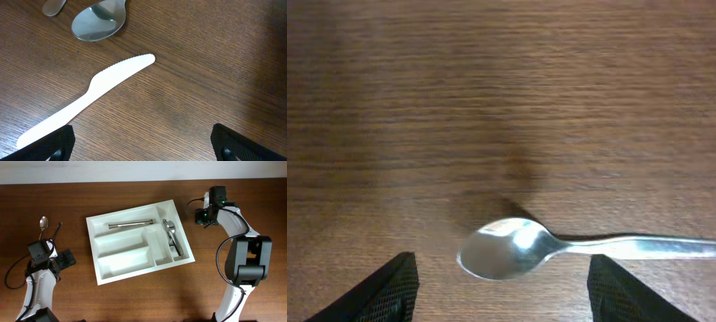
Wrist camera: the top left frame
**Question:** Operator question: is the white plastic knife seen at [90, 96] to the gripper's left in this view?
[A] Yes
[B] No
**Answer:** A

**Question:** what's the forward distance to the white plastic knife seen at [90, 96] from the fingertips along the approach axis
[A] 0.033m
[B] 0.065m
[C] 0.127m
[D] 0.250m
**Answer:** B

